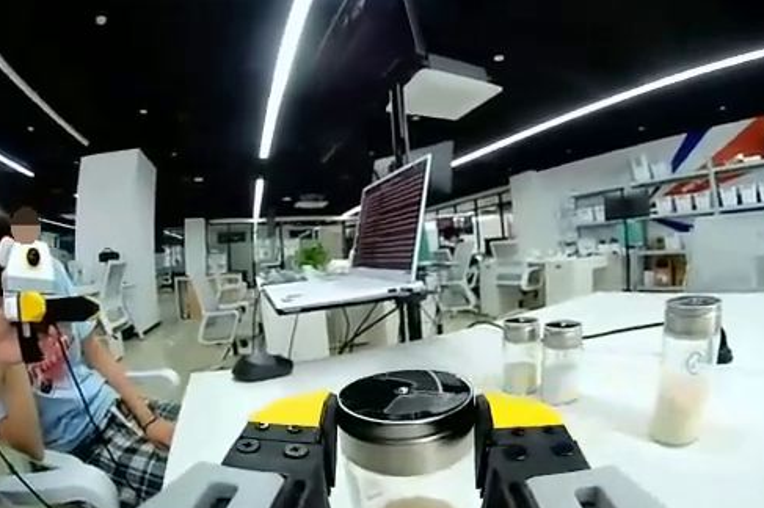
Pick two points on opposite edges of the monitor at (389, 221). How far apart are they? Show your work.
True size ≈ 22.6 cm
Opposite edges: (383, 269), (397, 170)
Apparent size = √((397 − 383)² + (269 − 170)²) = 100 px
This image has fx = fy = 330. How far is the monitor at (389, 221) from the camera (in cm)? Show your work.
Depth = focal length × true size / apparent size = 330 × 22.6 / 100 = 74.6 cm
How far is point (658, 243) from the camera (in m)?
3.891
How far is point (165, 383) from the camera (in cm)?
69.3
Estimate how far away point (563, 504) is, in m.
0.043
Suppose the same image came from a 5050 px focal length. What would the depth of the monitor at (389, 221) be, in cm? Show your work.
Depth = focal length × true size / apparent size = 5050 × 22.6 / 100 = 1141.3 cm
